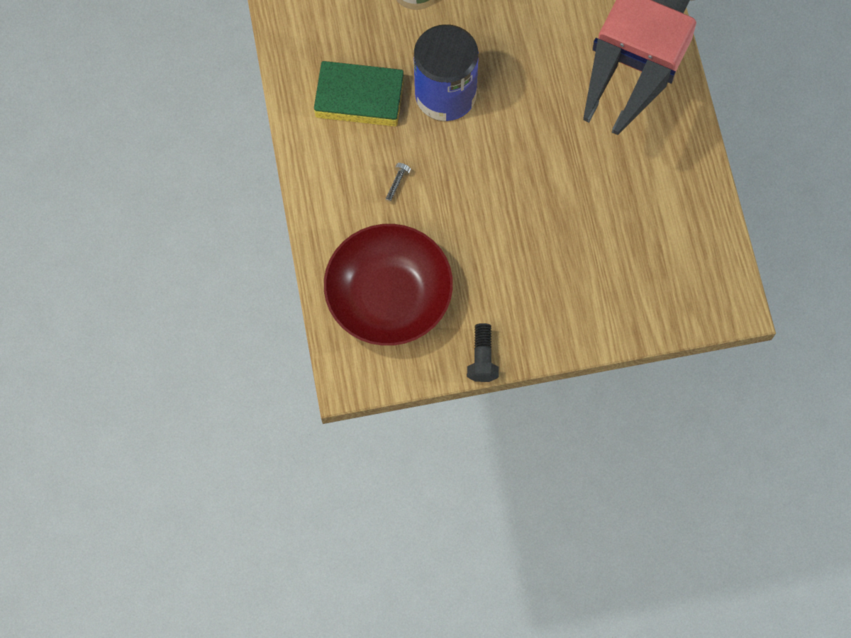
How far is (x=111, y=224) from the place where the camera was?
2.662 m

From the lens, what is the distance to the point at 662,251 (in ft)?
5.879

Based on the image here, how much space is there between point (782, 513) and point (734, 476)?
9.6 cm

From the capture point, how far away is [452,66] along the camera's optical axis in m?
1.746

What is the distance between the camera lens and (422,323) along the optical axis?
5.741 ft

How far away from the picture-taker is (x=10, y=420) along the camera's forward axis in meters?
2.556

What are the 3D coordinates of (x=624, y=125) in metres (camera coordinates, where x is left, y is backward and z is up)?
(-0.219, -1.696, 0.214)

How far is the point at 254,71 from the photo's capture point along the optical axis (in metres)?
2.750

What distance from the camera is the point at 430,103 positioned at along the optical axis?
1.805 metres

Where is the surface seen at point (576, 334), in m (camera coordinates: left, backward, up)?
(-0.173, -1.761, -0.018)

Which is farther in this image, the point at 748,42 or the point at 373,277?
the point at 748,42

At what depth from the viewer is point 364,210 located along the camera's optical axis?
1811mm

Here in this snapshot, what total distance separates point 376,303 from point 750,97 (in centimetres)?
120.5

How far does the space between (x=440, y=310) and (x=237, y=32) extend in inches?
47.34

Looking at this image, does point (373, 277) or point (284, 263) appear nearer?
point (373, 277)

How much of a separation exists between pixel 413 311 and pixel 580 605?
87.0cm

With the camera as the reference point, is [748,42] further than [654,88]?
Yes
